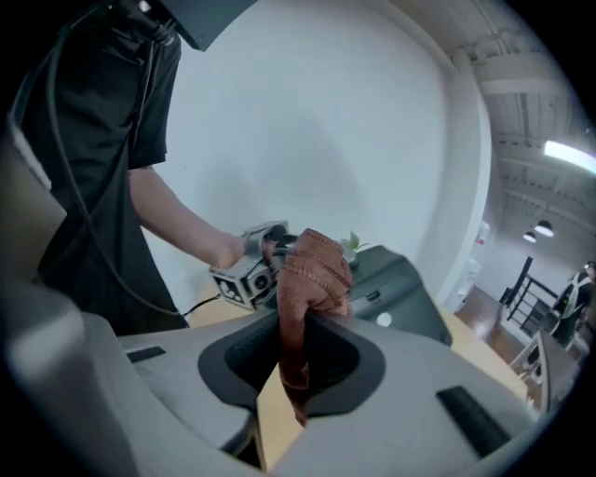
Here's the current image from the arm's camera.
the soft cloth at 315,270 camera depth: 97 millimetres
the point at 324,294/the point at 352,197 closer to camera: the point at 324,294
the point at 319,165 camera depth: 510 millimetres
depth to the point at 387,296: 105 millimetres
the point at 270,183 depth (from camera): 493 millimetres
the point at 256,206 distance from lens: 510 millimetres
